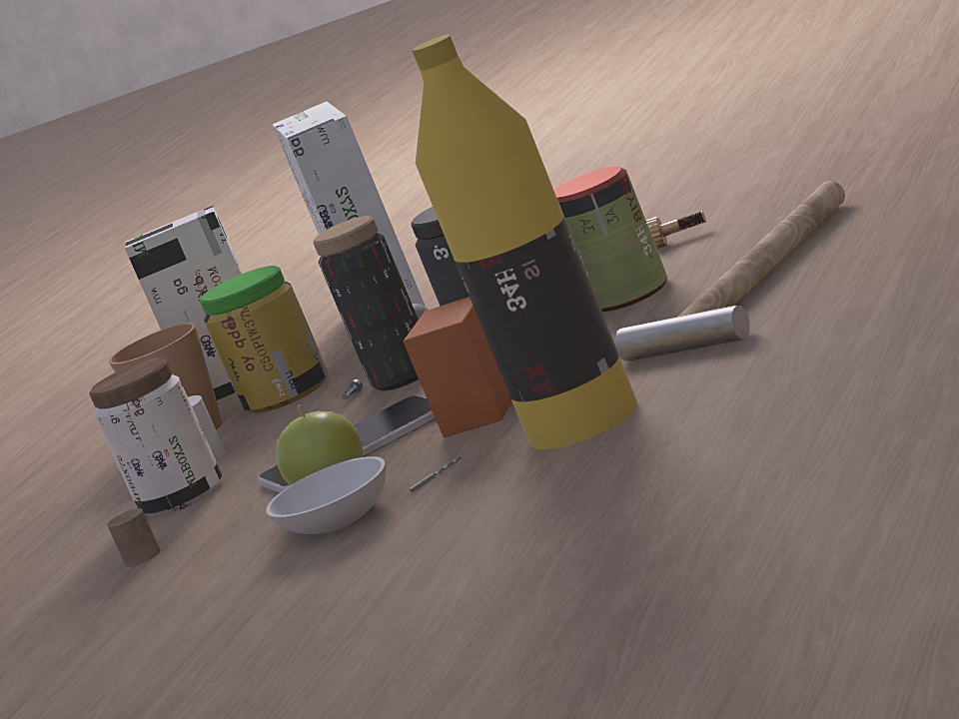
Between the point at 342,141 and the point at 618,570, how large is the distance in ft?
2.921

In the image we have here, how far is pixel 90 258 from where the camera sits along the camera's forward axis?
11.476 feet

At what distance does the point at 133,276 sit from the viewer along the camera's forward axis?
3219 mm

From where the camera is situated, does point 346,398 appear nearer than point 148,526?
No

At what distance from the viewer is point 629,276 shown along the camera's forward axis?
210.4cm

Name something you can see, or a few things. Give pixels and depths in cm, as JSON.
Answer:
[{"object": "jar", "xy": [263, 340], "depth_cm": 222.8}, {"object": "bottle", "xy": [516, 257], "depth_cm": 176.8}]

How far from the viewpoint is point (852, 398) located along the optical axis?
5.453 feet

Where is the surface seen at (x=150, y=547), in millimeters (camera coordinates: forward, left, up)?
(1949, 264, -151)

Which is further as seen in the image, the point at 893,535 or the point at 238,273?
the point at 238,273

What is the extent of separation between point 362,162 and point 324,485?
0.525m

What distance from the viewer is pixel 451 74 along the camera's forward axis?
1.762m

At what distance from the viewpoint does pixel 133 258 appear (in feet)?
7.654

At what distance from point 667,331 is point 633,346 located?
0.034 m

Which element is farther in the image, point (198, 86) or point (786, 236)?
point (198, 86)

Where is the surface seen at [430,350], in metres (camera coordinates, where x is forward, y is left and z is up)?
(1.928, 0.039, 0.008)

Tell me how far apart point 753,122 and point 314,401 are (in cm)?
67.2

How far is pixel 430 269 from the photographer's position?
6.769 feet

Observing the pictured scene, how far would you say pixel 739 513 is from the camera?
1540 mm
